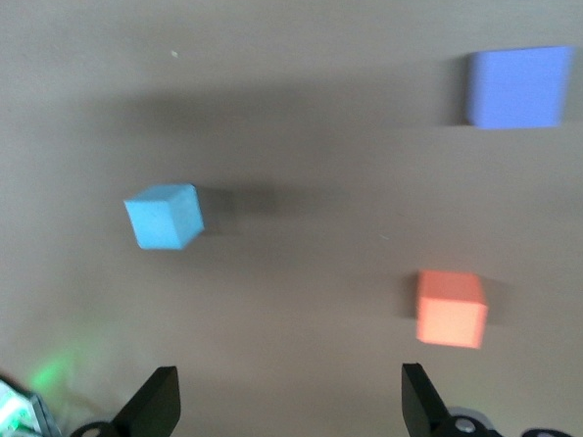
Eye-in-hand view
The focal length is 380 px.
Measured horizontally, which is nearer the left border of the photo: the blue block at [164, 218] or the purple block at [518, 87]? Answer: the blue block
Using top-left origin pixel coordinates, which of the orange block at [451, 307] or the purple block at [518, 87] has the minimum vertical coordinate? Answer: the purple block
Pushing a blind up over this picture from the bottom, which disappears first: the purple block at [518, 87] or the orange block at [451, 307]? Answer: the orange block
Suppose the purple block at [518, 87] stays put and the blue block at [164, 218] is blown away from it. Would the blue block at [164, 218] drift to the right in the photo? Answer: no
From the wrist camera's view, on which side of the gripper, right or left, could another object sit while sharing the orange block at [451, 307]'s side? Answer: right
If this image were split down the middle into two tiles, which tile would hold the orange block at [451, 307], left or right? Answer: right
